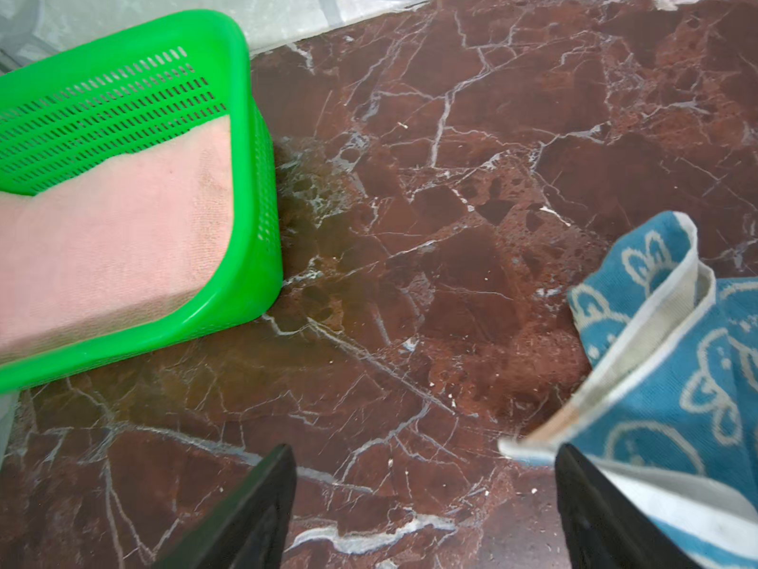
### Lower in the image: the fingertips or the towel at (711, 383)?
the fingertips

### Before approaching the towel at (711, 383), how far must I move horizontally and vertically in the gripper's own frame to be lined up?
right 17.1 centimetres, then down 4.8 centimetres

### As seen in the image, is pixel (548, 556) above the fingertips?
no

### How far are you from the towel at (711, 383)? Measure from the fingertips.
19.5 centimetres

